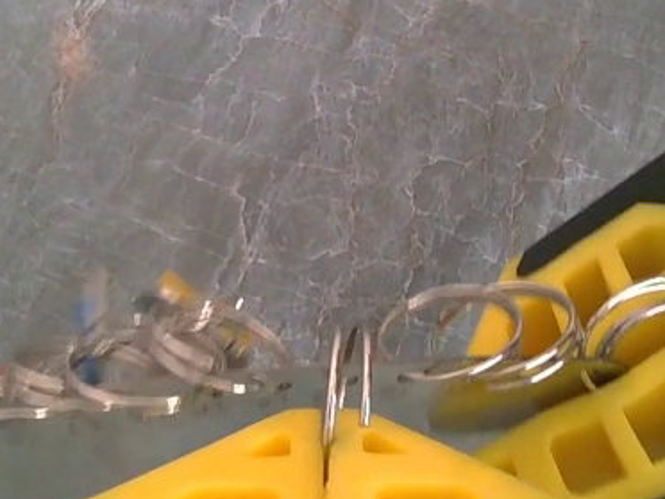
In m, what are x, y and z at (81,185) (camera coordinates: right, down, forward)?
(-0.080, -0.021, 0.222)

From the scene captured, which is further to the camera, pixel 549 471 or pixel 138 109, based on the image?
pixel 138 109

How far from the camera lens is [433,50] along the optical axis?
258mm

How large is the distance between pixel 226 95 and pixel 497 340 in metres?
0.143

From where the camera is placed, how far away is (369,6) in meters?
0.257

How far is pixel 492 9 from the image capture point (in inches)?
10.54

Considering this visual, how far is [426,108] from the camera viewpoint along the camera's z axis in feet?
0.829

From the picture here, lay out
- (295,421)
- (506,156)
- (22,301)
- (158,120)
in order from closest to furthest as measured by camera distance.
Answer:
(295,421)
(22,301)
(158,120)
(506,156)

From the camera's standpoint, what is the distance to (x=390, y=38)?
256mm

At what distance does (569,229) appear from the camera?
13.2 cm

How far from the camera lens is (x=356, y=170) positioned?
0.242 meters

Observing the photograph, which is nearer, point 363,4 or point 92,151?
point 92,151

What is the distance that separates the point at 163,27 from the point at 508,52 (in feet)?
0.424

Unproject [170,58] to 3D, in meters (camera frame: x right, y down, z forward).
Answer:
(-0.056, -0.066, 0.237)

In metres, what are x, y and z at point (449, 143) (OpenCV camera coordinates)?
(0.042, -0.038, 0.251)

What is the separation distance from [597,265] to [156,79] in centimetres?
16.4

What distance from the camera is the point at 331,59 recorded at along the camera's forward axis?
0.249 m

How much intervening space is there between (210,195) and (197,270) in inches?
0.99

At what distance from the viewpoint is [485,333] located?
0.136 meters

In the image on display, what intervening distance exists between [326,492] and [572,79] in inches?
9.24

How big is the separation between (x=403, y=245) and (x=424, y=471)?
0.544 ft

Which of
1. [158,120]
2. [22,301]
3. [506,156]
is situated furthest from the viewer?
[506,156]

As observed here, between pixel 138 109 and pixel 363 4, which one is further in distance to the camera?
pixel 363 4
